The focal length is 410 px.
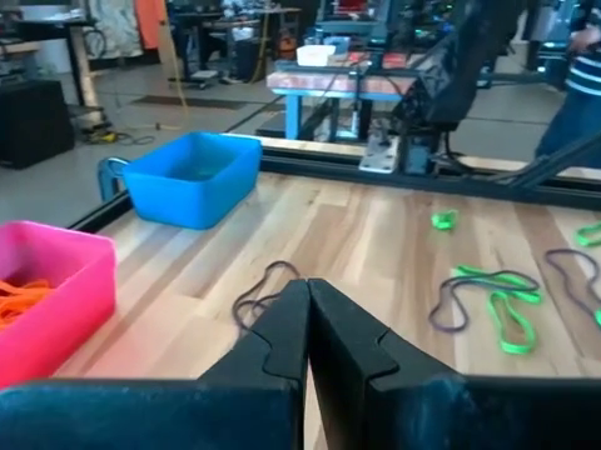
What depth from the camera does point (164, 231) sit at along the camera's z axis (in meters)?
0.49

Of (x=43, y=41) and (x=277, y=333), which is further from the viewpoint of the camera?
(x=43, y=41)

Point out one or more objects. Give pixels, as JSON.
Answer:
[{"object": "pink basket", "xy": [9, 314]}]

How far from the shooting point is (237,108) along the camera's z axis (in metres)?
4.56

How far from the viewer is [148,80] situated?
5.40 m

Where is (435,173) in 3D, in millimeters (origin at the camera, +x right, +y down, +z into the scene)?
(200, -78, 620)

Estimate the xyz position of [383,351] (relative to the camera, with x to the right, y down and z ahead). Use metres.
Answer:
(0.013, 0.021, 0.067)

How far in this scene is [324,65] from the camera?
173.1 cm

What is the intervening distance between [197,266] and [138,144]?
3.49m

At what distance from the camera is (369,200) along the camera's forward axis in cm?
58.1

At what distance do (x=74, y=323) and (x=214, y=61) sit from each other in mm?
5855

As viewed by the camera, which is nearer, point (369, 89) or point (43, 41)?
point (369, 89)

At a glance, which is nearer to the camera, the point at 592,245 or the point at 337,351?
the point at 337,351

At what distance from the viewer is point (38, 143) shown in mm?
3057

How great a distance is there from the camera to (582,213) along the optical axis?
558 millimetres

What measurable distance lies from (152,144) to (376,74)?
8.304 feet

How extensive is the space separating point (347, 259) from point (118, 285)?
23.9cm

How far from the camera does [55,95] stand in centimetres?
312.3
